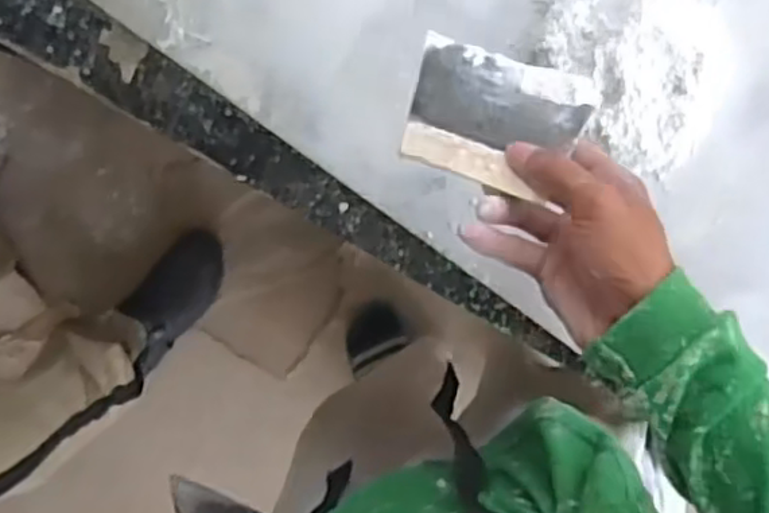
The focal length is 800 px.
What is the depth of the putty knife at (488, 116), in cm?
45.0
